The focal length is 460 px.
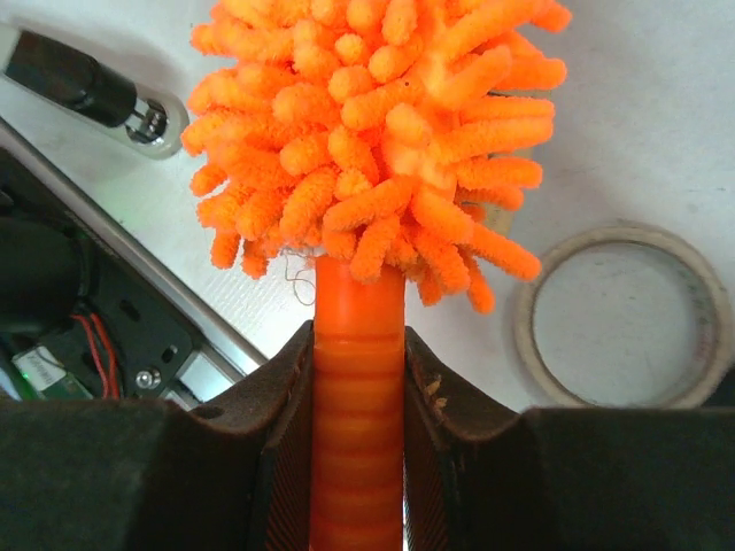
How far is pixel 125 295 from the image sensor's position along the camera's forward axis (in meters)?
0.259

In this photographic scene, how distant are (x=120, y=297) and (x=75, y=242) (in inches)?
1.57

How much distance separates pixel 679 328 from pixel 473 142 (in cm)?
17.4

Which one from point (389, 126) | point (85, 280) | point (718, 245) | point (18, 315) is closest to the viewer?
point (389, 126)

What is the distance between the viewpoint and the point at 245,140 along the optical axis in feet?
0.324

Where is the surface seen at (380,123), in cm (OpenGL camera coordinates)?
(0.3, 3.3, -9.7)

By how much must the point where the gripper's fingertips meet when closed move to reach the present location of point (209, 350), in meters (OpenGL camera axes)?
(-0.088, -0.023, -0.110)

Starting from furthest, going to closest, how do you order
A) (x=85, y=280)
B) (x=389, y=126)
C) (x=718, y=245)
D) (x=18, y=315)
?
(x=85, y=280) → (x=18, y=315) → (x=718, y=245) → (x=389, y=126)

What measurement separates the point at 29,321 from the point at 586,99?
30.7 centimetres

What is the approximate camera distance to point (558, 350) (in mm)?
221

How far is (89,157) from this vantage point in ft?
0.913

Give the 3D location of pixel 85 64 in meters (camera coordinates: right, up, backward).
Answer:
(-0.135, 0.104, -0.216)

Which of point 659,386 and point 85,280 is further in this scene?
point 85,280

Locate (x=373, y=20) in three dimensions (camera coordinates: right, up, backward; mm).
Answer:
(2, 56, -97)

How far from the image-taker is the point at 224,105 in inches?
4.09

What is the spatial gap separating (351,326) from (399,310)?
0.013 m

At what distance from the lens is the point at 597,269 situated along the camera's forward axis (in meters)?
0.218

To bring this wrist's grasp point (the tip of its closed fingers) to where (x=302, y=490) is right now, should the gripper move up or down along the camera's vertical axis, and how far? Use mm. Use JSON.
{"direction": "down", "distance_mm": 26}

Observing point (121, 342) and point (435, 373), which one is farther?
point (121, 342)

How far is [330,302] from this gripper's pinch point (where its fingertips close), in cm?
4.1

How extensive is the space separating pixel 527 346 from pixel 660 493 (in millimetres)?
195

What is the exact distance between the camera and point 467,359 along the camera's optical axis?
230mm

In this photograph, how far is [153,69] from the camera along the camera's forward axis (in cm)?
27.0

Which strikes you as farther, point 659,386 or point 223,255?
point 659,386

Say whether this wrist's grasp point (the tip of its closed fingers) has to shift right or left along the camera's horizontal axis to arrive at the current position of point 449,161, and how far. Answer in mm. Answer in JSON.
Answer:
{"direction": "right", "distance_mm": 20}

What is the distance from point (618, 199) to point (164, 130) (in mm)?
244

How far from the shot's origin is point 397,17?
94 mm
